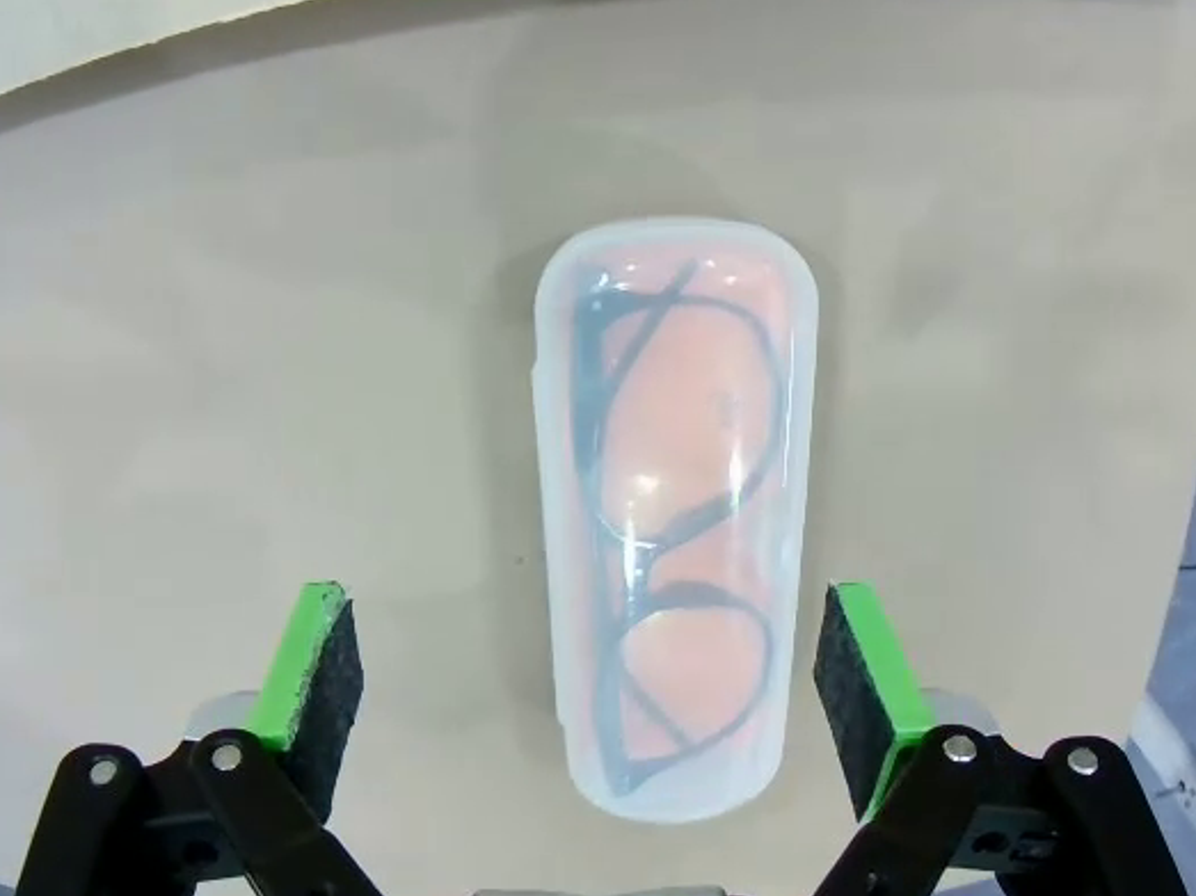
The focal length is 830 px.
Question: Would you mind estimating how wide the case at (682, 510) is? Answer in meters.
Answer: 0.069 meters

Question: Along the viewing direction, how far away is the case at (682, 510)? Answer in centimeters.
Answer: The depth is 21.5 centimeters.

